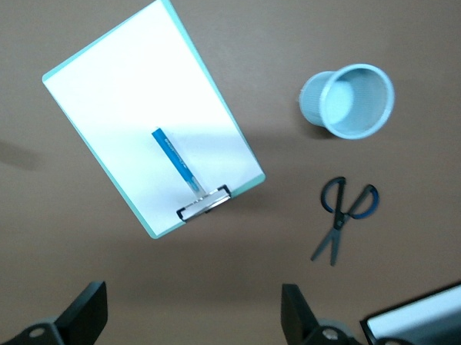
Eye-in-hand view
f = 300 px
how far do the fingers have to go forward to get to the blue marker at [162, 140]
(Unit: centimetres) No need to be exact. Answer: I'd say 30 cm.
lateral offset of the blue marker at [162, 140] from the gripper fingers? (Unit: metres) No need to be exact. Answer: Around 0.07 m left.
